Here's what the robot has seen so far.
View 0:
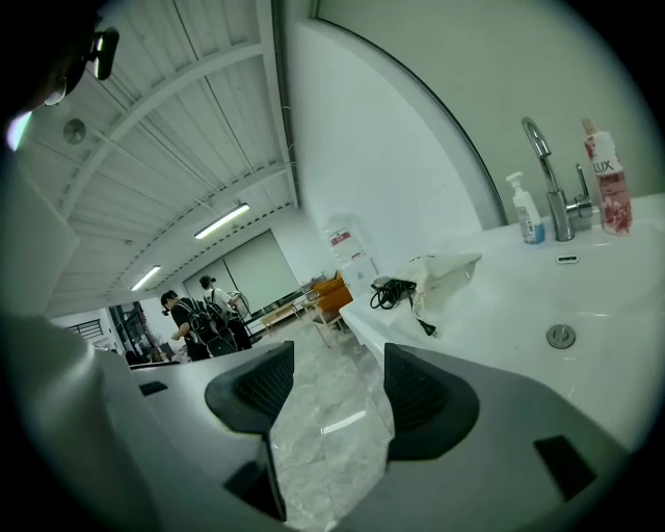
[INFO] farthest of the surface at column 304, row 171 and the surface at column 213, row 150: the surface at column 304, row 171
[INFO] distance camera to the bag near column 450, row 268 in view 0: 0.4 metres
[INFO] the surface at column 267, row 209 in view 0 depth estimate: 3.8 metres
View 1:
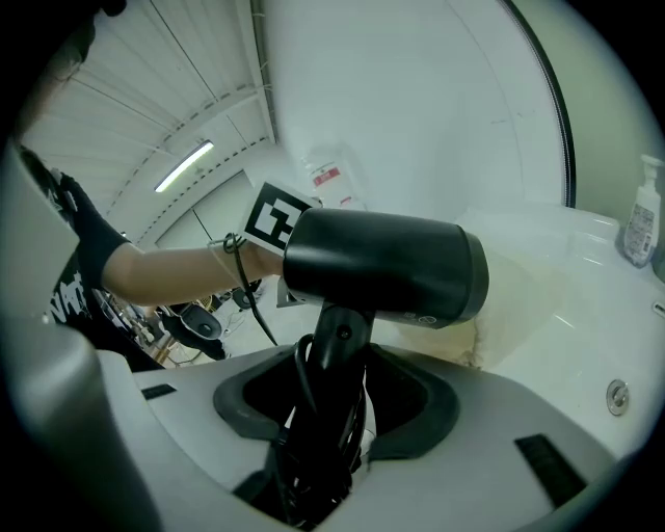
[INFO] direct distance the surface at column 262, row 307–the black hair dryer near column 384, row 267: 2.6 metres
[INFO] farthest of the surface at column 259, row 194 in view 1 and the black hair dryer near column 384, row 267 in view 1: the surface at column 259, row 194 in view 1
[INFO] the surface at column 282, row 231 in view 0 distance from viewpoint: 3.9 metres
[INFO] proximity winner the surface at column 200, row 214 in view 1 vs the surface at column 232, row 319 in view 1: the surface at column 232, row 319 in view 1
